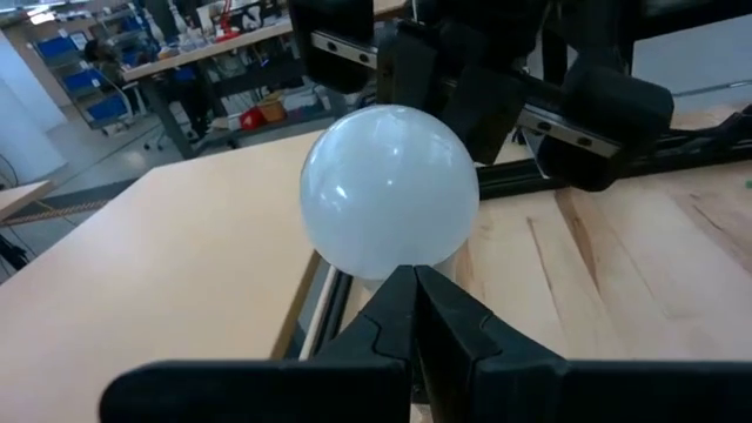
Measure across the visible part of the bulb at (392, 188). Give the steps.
Real size ≈ 6.0 cm
Endpoints: (302, 213), (472, 166)
Size in the image = √((472 − 302)² + (213 − 166)²) = 176 px
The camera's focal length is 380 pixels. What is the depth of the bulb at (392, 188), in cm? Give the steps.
Distance from the camera = focal length × real size ÷ size in the image = 380 × 6.0 ÷ 176 = 13.0 cm
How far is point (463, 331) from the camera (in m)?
0.067
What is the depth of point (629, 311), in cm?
36.7
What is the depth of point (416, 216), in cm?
12.1
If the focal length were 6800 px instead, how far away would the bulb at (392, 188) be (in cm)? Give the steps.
Distance from the camera = focal length × real size ÷ size in the image = 6800 × 6.0 ÷ 176 = 231.8 cm
